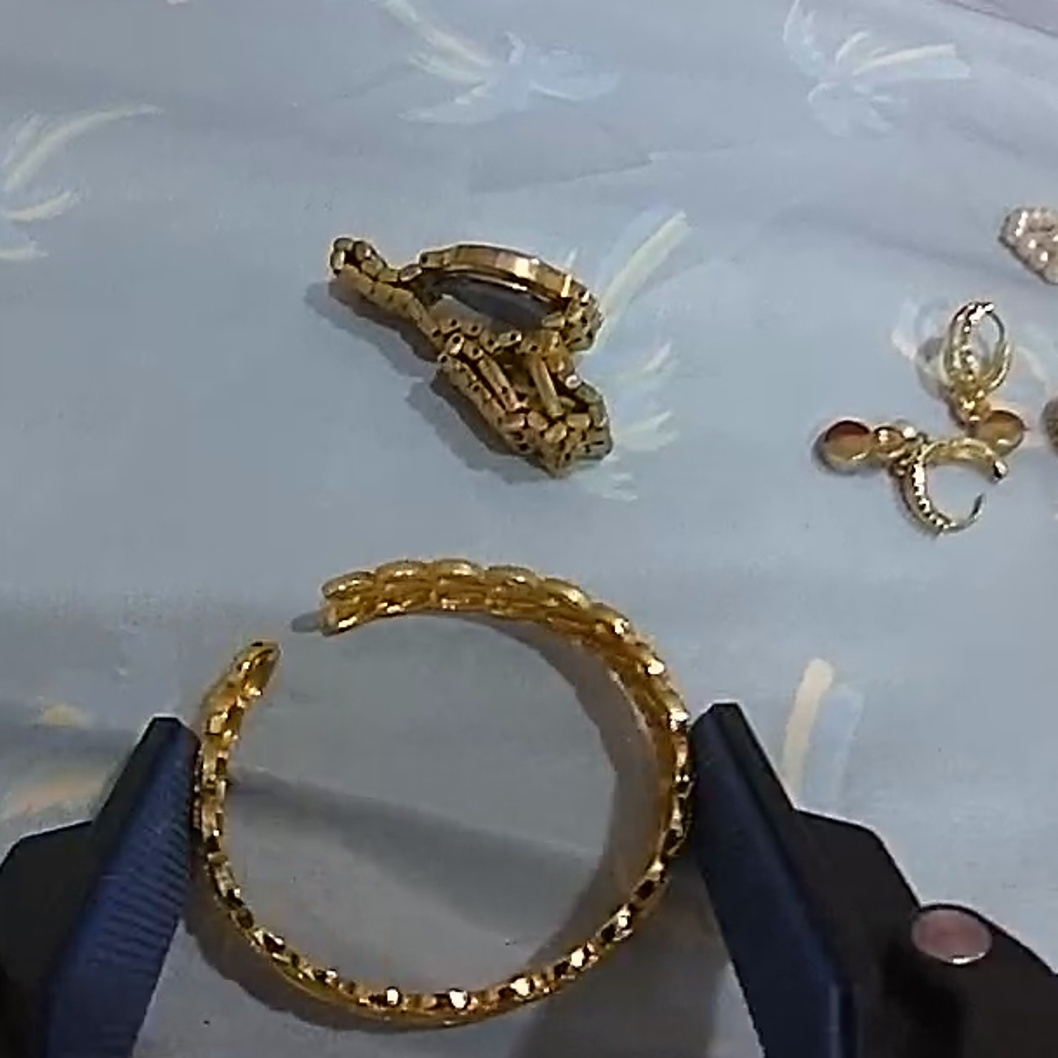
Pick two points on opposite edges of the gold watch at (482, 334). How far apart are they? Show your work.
Real span: about 2.3 cm
Opposite edges: (438, 380), (551, 265)
Apparent span = sqrt((551 - 438)^2 + (380 - 265)^2) = 161 px
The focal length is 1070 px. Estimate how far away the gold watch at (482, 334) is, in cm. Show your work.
Depth = focal length * real span / apparent span = 1070 * 2.3 / 161 = 15.3 cm
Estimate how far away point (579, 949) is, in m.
0.112
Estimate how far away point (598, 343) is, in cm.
16.6
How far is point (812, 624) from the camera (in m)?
0.140
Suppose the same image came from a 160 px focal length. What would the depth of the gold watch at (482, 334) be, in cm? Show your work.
Depth = focal length * real span / apparent span = 160 * 2.3 / 161 = 2.3 cm
